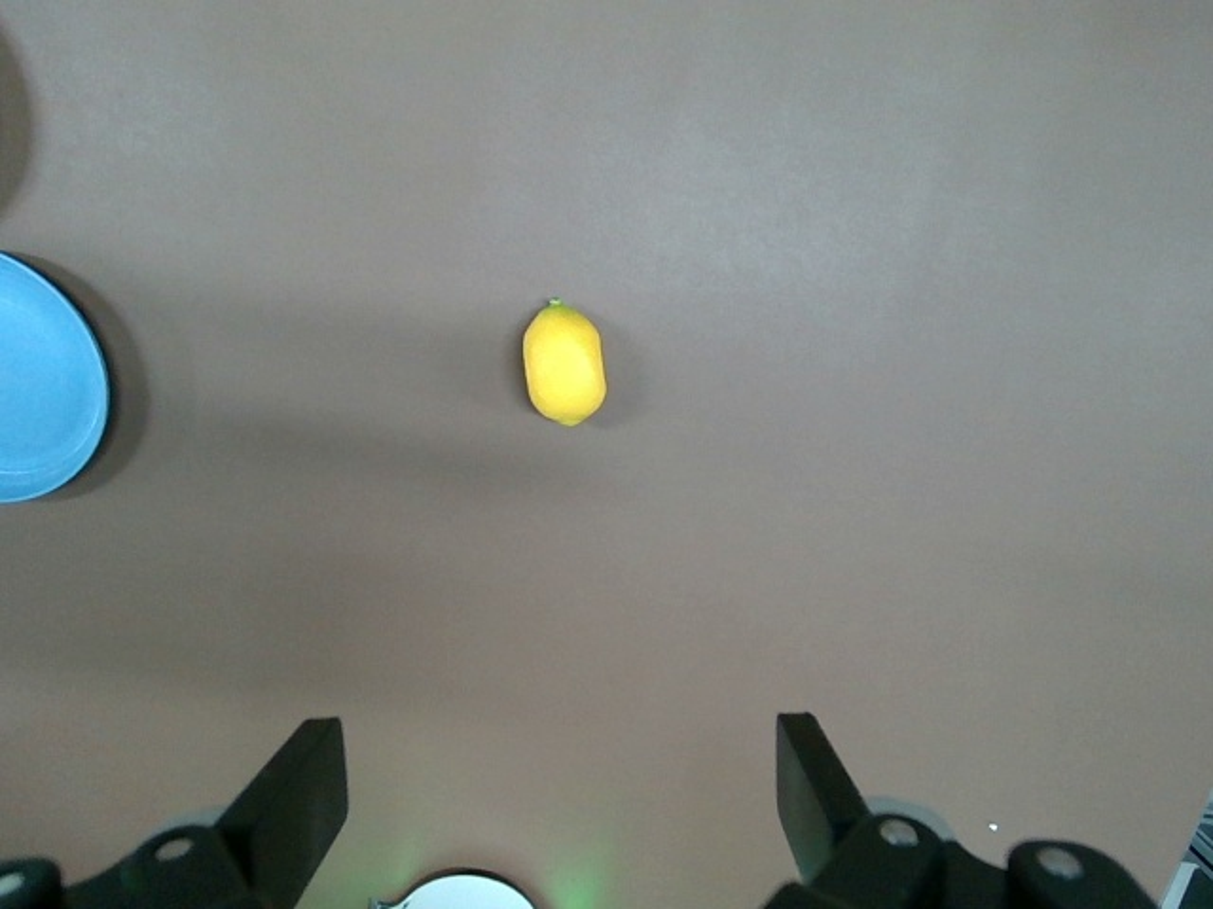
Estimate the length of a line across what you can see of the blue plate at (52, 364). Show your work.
Real span ≈ 15.7 cm
Opposite edges: (54, 288), (54, 489)
Apparent span = 489 - 288 = 201 px
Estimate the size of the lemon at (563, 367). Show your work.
Real span ≈ 9.4 cm
Opposite edges: (555, 299), (571, 425)
Apparent span = √((571 - 555)² + (425 - 299)²) = 127 px
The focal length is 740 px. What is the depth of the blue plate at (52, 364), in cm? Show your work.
Distance from the camera = focal length × real span / apparent span = 740 × 15.7 / 201 = 57.8 cm
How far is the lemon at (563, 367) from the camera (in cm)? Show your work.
Distance from the camera = focal length × real span / apparent span = 740 × 9.4 / 127 = 54.8 cm
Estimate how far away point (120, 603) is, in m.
0.619
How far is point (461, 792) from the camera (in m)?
0.663
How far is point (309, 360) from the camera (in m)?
0.569
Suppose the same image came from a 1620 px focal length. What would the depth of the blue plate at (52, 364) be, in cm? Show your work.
Distance from the camera = focal length × real span / apparent span = 1620 × 15.7 / 201 = 126.5 cm
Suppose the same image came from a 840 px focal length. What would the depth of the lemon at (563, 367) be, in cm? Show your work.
Distance from the camera = focal length × real span / apparent span = 840 × 9.4 / 127 = 62.2 cm
